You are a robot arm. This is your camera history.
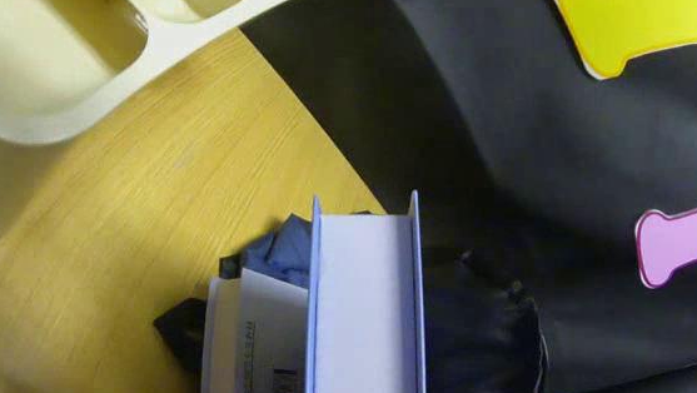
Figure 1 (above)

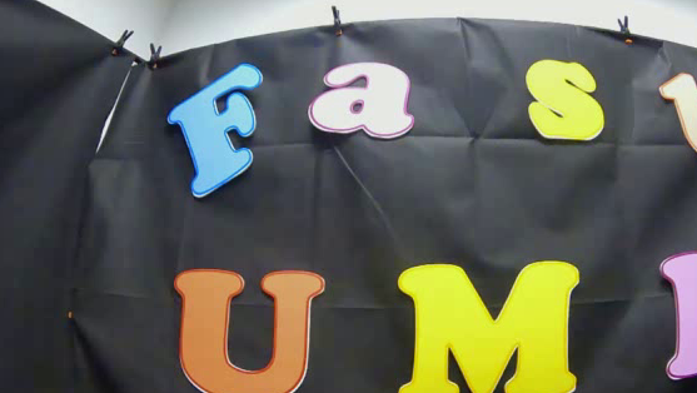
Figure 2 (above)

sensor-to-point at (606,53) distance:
33.9 inches
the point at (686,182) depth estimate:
26.5 inches
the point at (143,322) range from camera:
27.2 inches
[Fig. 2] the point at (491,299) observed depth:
25.9 inches
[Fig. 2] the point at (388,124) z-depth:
33.6 inches
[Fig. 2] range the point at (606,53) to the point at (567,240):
25.7 inches
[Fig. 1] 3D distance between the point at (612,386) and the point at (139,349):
32.6 inches
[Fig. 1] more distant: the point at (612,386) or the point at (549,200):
the point at (612,386)
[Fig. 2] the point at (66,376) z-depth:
23.7 inches
